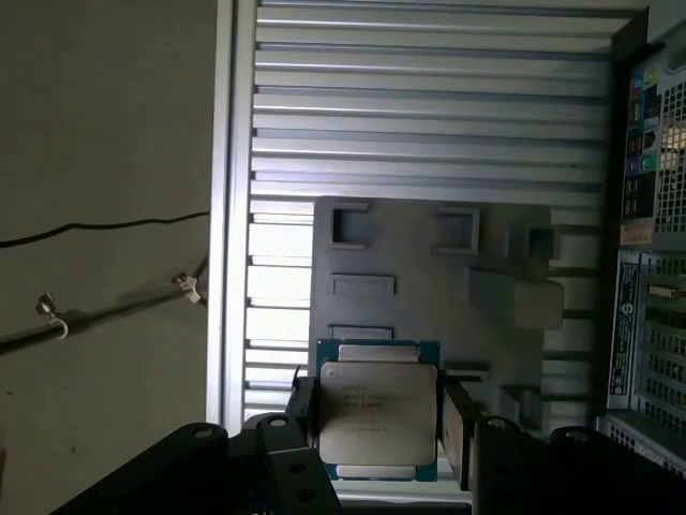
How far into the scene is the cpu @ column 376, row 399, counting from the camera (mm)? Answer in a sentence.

It's roughly 154 millimeters from the lens.

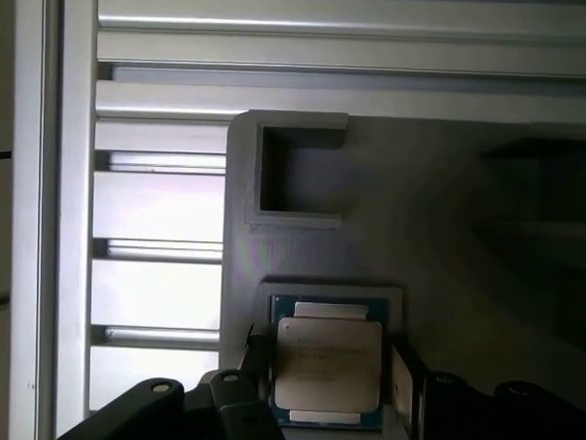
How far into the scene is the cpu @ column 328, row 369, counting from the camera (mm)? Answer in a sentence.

It's roughly 156 millimeters from the lens.

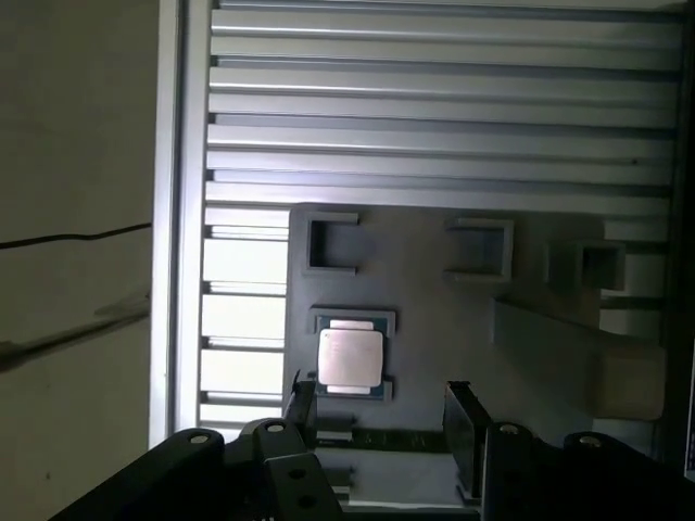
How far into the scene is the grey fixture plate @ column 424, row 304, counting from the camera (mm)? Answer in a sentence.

It's roughly 295 millimeters from the lens.

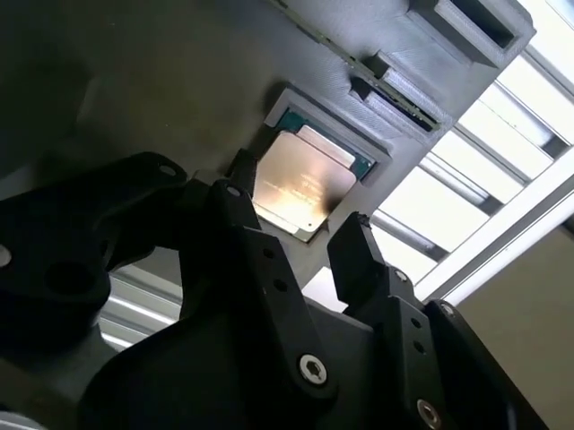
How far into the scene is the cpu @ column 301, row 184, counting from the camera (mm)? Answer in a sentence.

It's roughly 159 millimeters from the lens.

